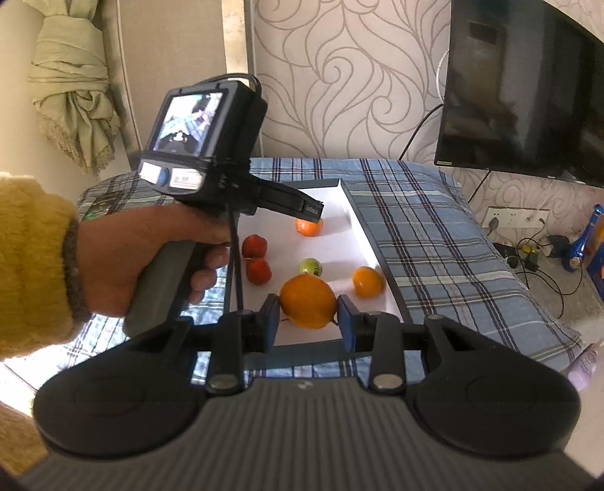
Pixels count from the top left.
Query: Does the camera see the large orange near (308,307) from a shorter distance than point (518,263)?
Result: yes
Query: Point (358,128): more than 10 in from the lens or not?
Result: yes
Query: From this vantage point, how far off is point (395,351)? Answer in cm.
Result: roughly 6.9 cm
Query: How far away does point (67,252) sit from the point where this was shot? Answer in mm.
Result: roughly 118 mm
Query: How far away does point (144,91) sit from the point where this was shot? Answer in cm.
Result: roughly 55.9 cm
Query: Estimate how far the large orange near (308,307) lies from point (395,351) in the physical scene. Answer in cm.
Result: roughly 6.4 cm
